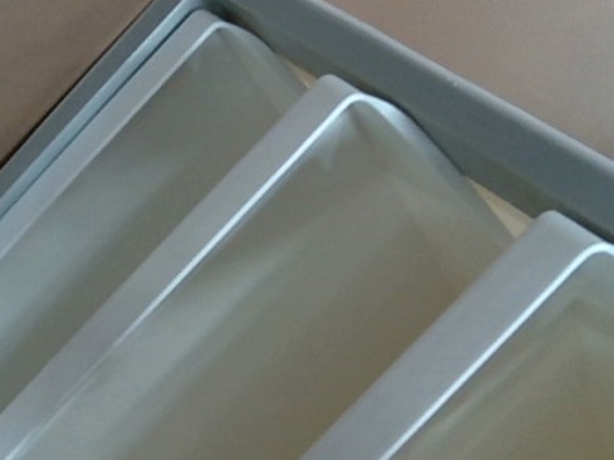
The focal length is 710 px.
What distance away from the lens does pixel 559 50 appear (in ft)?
1.385

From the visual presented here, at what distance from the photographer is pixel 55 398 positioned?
16.9 centimetres

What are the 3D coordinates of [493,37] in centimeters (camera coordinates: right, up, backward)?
(9.1, 9.5, -37.1)

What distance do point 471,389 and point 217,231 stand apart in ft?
0.224

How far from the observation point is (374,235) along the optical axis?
205 mm

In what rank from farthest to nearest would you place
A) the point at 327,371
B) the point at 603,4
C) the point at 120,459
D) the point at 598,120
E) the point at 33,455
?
the point at 598,120 → the point at 603,4 → the point at 327,371 → the point at 120,459 → the point at 33,455

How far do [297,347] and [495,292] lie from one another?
0.080 metres

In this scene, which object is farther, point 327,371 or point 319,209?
point 327,371

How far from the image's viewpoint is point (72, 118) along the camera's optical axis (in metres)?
0.220

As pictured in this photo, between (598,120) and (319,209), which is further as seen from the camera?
(598,120)

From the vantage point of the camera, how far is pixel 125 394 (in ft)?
0.600

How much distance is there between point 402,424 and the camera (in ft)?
0.459

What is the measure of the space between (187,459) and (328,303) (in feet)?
0.210

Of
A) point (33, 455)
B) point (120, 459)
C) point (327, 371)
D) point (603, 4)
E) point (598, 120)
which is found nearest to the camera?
point (33, 455)

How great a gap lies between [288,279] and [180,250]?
0.037 metres

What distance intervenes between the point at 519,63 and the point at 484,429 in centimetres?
27.9

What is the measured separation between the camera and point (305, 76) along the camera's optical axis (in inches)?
8.30

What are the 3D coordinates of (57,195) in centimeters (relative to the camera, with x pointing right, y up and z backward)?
(-7.8, 1.1, -21.5)

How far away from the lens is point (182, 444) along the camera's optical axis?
205 millimetres

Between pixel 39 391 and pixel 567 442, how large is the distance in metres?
0.146

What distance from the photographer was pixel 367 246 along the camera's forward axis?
206mm

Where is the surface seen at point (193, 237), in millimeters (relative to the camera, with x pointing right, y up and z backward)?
(-28, -2, -173)
